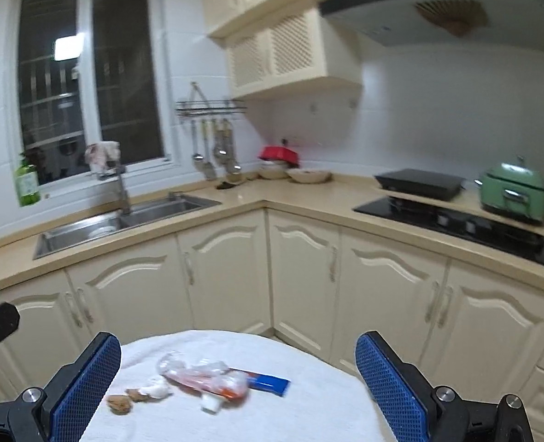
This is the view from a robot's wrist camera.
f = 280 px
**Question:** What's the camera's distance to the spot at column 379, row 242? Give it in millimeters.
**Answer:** Approx. 826 mm

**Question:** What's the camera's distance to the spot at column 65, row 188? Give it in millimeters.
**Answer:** Approx. 1111 mm

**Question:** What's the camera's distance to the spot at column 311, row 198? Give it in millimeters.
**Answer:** Approx. 1154 mm

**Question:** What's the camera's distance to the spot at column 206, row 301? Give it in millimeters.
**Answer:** Approx. 1093 mm

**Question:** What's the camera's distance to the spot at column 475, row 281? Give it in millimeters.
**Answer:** Approx. 598 mm

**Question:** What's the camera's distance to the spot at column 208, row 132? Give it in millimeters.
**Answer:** Approx. 1541 mm

